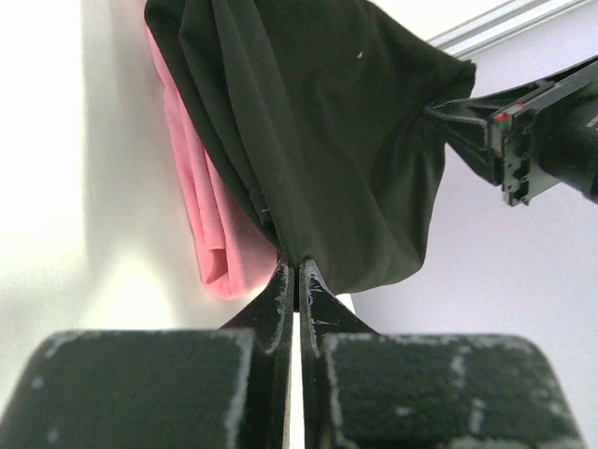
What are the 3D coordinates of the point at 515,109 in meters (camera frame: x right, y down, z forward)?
(0.134, -0.074, 0.228)

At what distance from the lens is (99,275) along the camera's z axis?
0.14 m

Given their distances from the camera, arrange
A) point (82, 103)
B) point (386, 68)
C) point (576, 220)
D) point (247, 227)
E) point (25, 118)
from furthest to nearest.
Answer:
point (576, 220) > point (386, 68) > point (247, 227) > point (82, 103) > point (25, 118)

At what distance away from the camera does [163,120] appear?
0.692 feet

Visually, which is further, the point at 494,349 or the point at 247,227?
the point at 247,227

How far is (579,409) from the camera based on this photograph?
1.312ft

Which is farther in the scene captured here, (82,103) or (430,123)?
(430,123)

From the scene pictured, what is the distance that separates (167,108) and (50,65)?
6.8 centimetres

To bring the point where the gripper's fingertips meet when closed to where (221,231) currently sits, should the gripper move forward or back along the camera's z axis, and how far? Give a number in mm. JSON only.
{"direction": "forward", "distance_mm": 57}

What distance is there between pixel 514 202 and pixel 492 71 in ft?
0.85

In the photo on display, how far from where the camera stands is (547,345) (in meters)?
0.41

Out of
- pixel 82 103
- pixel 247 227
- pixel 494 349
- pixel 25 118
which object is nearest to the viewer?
pixel 494 349

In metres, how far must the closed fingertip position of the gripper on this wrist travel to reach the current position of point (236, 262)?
0.06

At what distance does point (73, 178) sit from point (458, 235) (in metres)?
0.42

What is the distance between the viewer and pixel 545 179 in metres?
0.25

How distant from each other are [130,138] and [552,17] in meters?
0.48

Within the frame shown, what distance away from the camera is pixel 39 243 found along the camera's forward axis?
127 mm

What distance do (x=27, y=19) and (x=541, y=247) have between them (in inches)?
19.15

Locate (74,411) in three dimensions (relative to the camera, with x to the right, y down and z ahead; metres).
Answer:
(-0.019, 0.015, 0.030)

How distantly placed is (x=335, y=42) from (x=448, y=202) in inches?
11.16

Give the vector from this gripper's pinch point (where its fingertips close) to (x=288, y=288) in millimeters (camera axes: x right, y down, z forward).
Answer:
(-2, 1, -37)

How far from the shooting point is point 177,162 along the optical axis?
210 millimetres

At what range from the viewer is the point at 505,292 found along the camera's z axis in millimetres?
432

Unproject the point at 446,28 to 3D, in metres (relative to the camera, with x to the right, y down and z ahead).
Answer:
(0.169, -0.233, 0.424)

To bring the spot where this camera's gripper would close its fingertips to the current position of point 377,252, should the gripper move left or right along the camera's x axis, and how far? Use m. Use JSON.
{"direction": "right", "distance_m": 0.050}

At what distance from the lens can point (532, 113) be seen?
22.3 centimetres

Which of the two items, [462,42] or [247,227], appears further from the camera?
[462,42]
